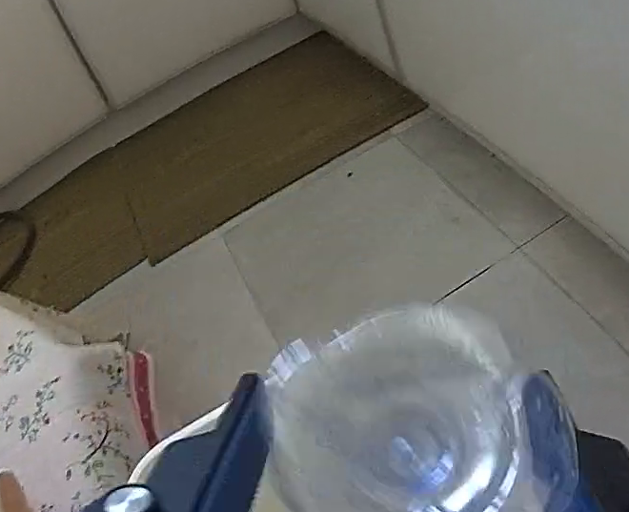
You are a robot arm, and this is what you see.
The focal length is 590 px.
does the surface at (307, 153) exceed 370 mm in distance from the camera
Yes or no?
yes
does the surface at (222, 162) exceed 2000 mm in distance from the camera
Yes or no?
no
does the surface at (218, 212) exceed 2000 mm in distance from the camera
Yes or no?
no
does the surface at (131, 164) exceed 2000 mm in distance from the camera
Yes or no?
no
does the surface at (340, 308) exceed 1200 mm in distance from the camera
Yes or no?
no
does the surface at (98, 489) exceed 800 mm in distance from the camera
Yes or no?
no
